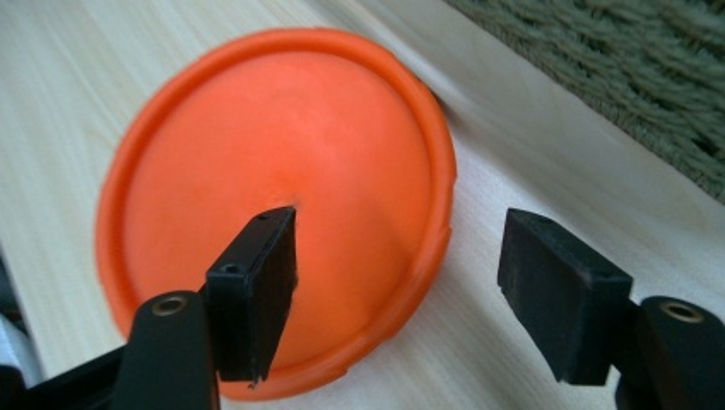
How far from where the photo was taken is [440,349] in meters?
0.13

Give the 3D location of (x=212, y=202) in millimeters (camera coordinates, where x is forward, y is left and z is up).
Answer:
(164, 66, 1)

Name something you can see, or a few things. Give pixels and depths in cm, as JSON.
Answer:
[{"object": "orange plate", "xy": [282, 197], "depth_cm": 15.9}]

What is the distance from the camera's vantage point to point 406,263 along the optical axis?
0.440ft

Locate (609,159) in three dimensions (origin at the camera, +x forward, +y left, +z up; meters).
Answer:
(0.138, -0.092, 0.017)

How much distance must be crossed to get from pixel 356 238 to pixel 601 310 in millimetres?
92

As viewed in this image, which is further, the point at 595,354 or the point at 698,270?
the point at 698,270

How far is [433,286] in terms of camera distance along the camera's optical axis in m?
0.14

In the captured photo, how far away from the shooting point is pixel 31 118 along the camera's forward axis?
0.719ft

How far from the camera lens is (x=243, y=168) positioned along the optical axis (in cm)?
16.7

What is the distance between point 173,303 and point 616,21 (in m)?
0.14

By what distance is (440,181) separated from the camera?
13.0 cm

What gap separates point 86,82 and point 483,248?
24.0cm

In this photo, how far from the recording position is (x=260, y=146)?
0.551 ft

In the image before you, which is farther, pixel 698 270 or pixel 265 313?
pixel 698 270

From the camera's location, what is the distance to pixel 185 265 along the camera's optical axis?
6.14 inches

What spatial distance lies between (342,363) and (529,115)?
0.12 m
